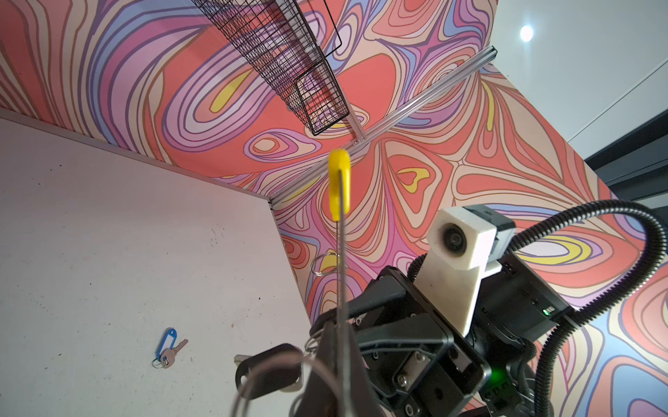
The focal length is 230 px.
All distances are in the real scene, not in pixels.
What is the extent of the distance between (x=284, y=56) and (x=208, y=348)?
589 mm

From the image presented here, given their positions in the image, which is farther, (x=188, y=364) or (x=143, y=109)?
(x=143, y=109)

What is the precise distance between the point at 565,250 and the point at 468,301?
0.71m

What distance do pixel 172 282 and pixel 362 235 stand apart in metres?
0.57

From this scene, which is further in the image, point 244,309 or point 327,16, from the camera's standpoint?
point 244,309

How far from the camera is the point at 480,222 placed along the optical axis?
5.95 inches

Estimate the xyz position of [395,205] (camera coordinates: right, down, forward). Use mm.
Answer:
(211, 2, 825)

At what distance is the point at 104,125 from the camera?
47.4 centimetres

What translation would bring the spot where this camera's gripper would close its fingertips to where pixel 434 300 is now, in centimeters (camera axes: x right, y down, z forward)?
(8.1, 2.2, 9.6)

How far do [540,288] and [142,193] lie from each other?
0.66m

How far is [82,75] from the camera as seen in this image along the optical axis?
0.40 meters

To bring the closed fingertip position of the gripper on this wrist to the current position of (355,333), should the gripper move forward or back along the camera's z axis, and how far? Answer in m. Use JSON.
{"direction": "forward", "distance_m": 0.047}

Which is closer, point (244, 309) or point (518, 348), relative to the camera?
point (518, 348)

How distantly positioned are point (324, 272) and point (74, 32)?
80.0 centimetres

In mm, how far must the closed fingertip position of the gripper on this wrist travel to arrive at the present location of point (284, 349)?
40

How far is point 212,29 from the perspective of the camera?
0.43 m

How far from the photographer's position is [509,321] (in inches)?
8.11

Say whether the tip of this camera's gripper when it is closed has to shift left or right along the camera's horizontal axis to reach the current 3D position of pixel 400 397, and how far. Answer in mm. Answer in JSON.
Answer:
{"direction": "right", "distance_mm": 46}

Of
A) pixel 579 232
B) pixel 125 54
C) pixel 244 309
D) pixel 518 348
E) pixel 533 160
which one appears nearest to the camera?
pixel 518 348

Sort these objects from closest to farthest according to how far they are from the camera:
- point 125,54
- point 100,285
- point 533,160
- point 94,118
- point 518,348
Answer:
point 518,348 < point 100,285 < point 125,54 < point 94,118 < point 533,160

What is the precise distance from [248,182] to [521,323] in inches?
32.66

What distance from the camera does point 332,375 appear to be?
67mm

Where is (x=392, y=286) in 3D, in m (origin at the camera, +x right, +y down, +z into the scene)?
(0.045, 0.060, 0.185)

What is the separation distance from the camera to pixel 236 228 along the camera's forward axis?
70.1cm

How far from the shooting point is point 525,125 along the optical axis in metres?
0.72

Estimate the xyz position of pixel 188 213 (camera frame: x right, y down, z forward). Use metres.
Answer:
(-0.365, 0.020, 0.576)

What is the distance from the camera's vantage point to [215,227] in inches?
24.96
